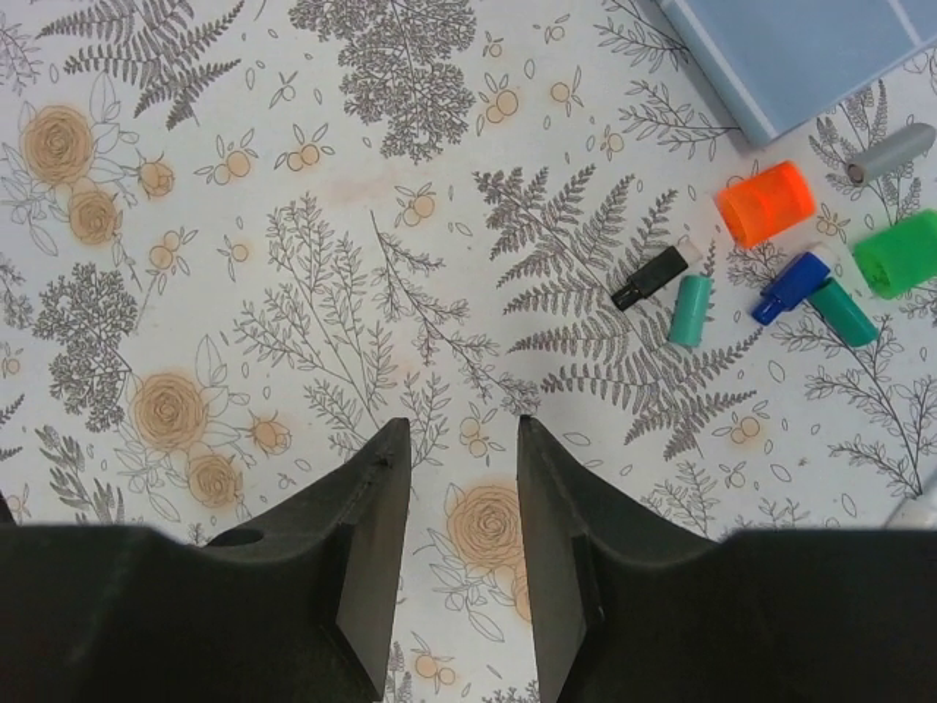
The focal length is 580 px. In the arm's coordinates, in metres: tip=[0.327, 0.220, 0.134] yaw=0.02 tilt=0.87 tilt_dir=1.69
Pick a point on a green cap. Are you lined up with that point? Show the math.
Green cap: pixel (895, 252)
Going straight down, the gripper lands at: (494, 398)
Error right in the image ~ 0.164 m
Error up in the image ~ 0.063 m
Image right, in the arm's axes = (cos(yaw), sin(yaw)) = (cos(0.02), sin(0.02)) = (1.000, 0.020)
Image up, in the arm's axes = (-sin(yaw), cos(yaw)) = (-0.020, 1.000)
Move = error right * image right + error up * image up = 0.164 * (1.000, 0.020) + 0.063 * (-0.020, 1.000) = (0.163, 0.066) m
New position = tip + move = (0.327, 0.220) + (0.163, 0.066) = (0.490, 0.286) m
Distance to move = sqrt(0.163**2 + 0.066**2) = 0.176 m
Lined up (within 0.02 m)? 0.176 >= 0.02, so no
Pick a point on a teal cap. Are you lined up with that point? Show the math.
Teal cap: pixel (688, 311)
Going straight down, the gripper lands at: (494, 398)
Error right in the image ~ 0.083 m
Error up in the image ~ 0.038 m
Image right, in the arm's axes = (cos(yaw), sin(yaw)) = (cos(0.02), sin(0.02)) = (1.000, 0.020)
Image up, in the arm's axes = (-sin(yaw), cos(yaw)) = (-0.020, 1.000)
Move = error right * image right + error up * image up = 0.083 * (1.000, 0.020) + 0.038 * (-0.020, 1.000) = (0.082, 0.040) m
New position = tip + move = (0.327, 0.220) + (0.082, 0.040) = (0.409, 0.260) m
Distance to move = sqrt(0.082**2 + 0.040**2) = 0.091 m
Lined up (within 0.02 m)? 0.091 >= 0.02, so no
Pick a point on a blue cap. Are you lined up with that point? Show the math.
Blue cap: pixel (792, 287)
Going straight down, the gripper lands at: (494, 398)
Error right in the image ~ 0.125 m
Error up in the image ~ 0.049 m
Image right, in the arm's axes = (cos(yaw), sin(yaw)) = (cos(0.02), sin(0.02)) = (1.000, 0.020)
Image up, in the arm's axes = (-sin(yaw), cos(yaw)) = (-0.020, 1.000)
Move = error right * image right + error up * image up = 0.125 * (1.000, 0.020) + 0.049 * (-0.020, 1.000) = (0.124, 0.052) m
New position = tip + move = (0.327, 0.220) + (0.124, 0.052) = (0.451, 0.272) m
Distance to move = sqrt(0.124**2 + 0.052**2) = 0.134 m
Lined up (within 0.02 m)? 0.134 >= 0.02, so no
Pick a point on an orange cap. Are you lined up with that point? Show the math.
Orange cap: pixel (766, 201)
Going straight down, the gripper lands at: (494, 398)
Error right in the image ~ 0.113 m
Error up in the image ~ 0.084 m
Image right, in the arm's axes = (cos(yaw), sin(yaw)) = (cos(0.02), sin(0.02)) = (1.000, 0.020)
Image up, in the arm's axes = (-sin(yaw), cos(yaw)) = (-0.020, 1.000)
Move = error right * image right + error up * image up = 0.113 * (1.000, 0.020) + 0.084 * (-0.020, 1.000) = (0.111, 0.086) m
New position = tip + move = (0.327, 0.220) + (0.111, 0.086) = (0.438, 0.306) m
Distance to move = sqrt(0.111**2 + 0.086**2) = 0.140 m
Lined up (within 0.02 m)? 0.140 >= 0.02, so no
